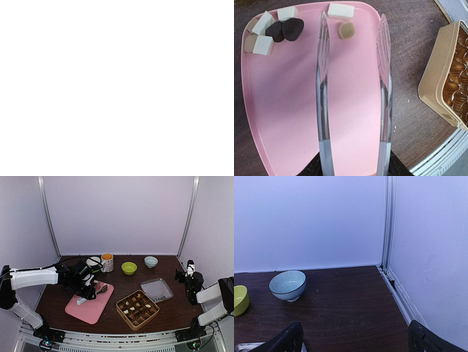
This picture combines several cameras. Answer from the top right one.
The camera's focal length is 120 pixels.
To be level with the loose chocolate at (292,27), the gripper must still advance 9.3 cm.
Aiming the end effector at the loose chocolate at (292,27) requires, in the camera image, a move up.
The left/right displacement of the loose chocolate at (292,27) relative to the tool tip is 8.4 cm to the left.
